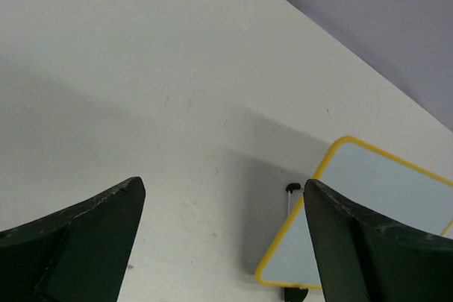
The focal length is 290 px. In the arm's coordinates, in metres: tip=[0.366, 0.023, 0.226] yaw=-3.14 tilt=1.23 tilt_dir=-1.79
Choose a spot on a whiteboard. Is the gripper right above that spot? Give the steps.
Whiteboard: pixel (380, 183)
Spot straight below the gripper: (126, 212)
Error right in the picture ≈ 0.268 m
Error up in the picture ≈ 0.040 m
Picture right, in the arm's axes = (cos(yaw), sin(yaw)) = (cos(-3.14), sin(-3.14)) = (-1.000, -0.002)
Picture up, in the arm's axes = (-sin(yaw), cos(yaw)) = (0.002, -1.000)
Move = error right × picture right + error up × picture up = 0.268 × (-1.000, -0.002) + 0.040 × (0.002, -1.000) = (-0.268, -0.041) m
New position = tip + move = (0.366, 0.023) + (-0.268, -0.041) = (0.098, -0.018) m
Distance to move = √((-0.268)² + (-0.041)²) = 0.271 m
Lined up (within 0.02 m)? 0.271 ≥ 0.02, so no
